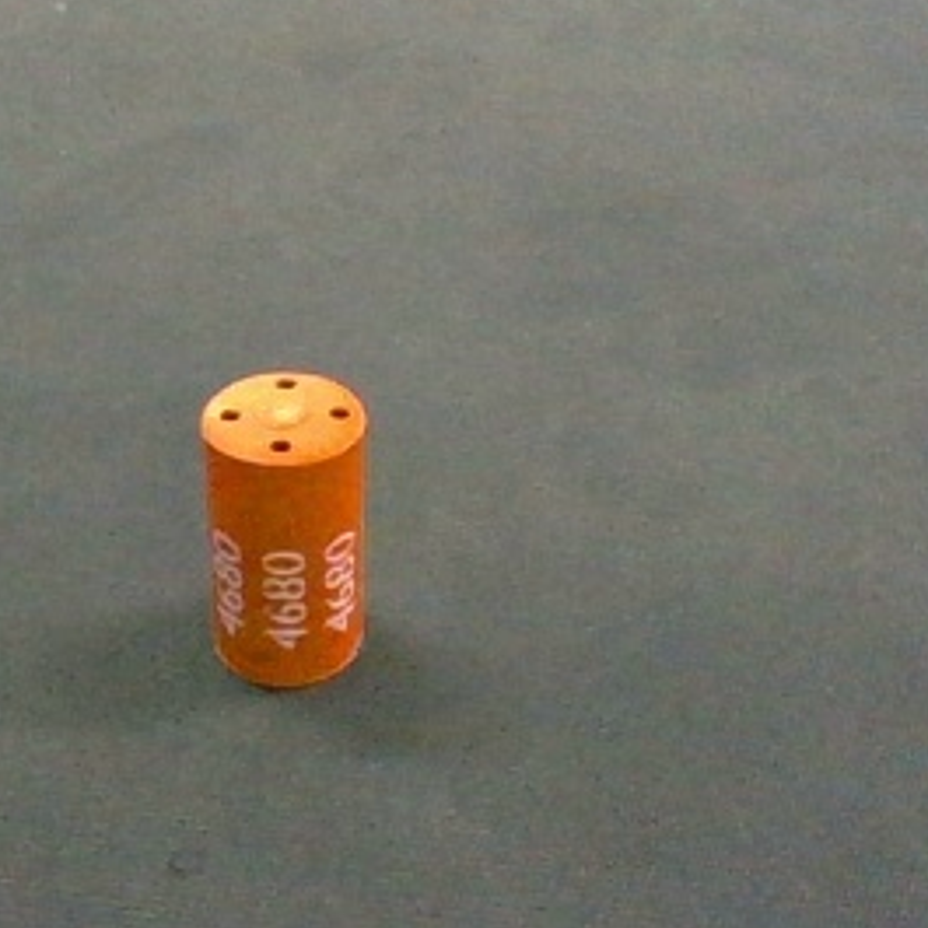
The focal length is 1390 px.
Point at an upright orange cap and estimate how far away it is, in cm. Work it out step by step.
Position in the image: (288, 530)
Edges: (283, 372), (283, 688)
Size in pixels = 688 − 372 = 316 px
Real size ≈ 9.1 cm
Distance from the camera = focal length × real size / size in pixels = 1390 × 9.1 / 316 = 40.0 cm
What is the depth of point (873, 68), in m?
0.903
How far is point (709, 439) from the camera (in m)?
0.522
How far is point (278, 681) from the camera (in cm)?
40.1
